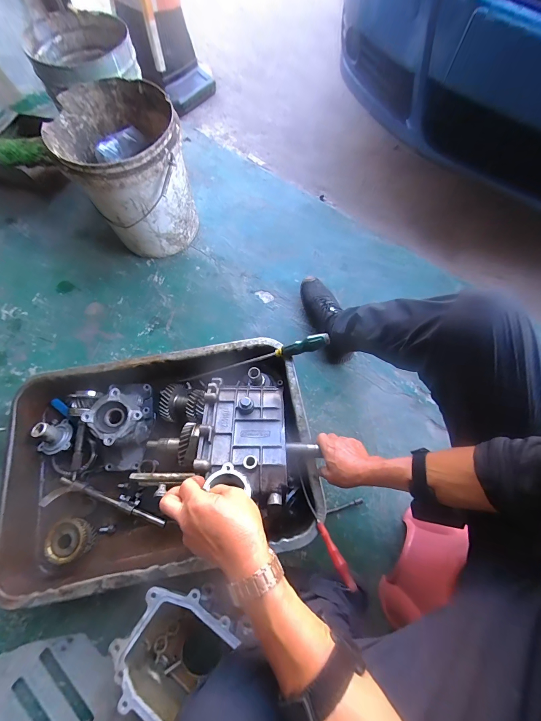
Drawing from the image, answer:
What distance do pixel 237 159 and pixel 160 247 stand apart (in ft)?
1.597

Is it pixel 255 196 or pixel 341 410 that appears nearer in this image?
pixel 341 410

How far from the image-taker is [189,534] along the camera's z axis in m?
0.318

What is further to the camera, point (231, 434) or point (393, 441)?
point (393, 441)

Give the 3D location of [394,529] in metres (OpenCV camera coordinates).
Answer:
(0.272, 0.372, 0.652)

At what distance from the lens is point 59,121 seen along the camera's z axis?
683 millimetres

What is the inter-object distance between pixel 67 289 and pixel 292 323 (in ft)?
2.100

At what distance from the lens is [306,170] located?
117.6 centimetres

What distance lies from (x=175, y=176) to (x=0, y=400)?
0.709 metres

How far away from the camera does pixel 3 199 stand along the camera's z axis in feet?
3.017

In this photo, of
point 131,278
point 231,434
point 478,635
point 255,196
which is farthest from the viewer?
point 255,196

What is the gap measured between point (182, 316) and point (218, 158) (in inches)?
24.74

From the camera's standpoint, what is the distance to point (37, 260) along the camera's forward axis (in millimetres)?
861

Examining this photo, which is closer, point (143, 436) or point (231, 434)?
point (231, 434)

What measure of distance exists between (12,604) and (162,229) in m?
0.847

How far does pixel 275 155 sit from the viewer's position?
46.82 inches

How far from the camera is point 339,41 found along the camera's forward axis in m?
1.010

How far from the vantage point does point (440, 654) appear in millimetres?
311

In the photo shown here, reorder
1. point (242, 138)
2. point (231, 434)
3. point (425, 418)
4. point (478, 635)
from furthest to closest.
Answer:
point (242, 138) → point (425, 418) → point (231, 434) → point (478, 635)

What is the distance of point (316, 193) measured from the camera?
1136 millimetres

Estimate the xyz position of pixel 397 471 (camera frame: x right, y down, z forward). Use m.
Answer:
(0.189, 0.166, 0.442)

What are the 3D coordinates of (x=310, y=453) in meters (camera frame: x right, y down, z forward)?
(0.078, 0.184, 0.585)

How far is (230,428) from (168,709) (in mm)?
430
